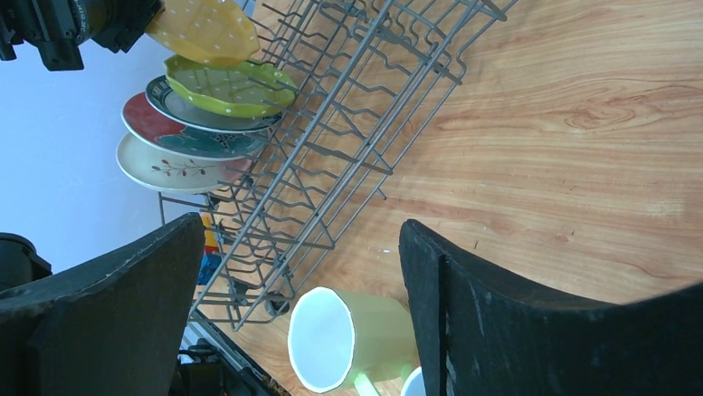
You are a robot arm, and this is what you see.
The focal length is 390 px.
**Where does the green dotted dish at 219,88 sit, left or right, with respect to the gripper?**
From what I can see, left.

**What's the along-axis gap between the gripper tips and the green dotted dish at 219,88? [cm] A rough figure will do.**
35 centimetres forward.

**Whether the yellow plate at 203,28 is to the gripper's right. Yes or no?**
No.

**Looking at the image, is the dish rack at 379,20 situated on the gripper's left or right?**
Should be right.

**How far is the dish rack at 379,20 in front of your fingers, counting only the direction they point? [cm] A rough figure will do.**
Around 20 centimetres to go.

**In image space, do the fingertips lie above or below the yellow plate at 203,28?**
The fingertips appear below the yellow plate at 203,28 in the photo.

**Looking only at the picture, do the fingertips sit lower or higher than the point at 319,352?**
In the picture, the fingertips appear higher than the point at 319,352.

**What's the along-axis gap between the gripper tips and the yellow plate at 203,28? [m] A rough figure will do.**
Something like 0.38 metres.

